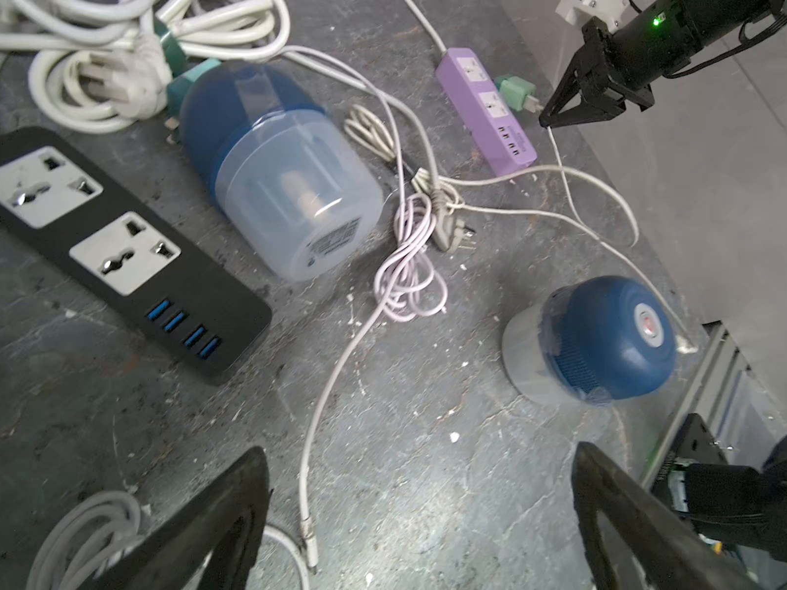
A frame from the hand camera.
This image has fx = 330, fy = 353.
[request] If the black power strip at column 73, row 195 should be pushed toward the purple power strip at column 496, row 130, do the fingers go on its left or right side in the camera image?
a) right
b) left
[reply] b)
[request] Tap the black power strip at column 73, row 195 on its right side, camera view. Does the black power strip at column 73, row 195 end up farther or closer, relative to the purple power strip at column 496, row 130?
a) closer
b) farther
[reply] b)
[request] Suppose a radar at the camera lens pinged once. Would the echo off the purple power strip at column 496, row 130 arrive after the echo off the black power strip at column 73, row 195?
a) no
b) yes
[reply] b)
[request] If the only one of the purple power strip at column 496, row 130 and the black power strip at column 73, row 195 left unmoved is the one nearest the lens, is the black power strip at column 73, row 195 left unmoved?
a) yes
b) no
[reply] a)
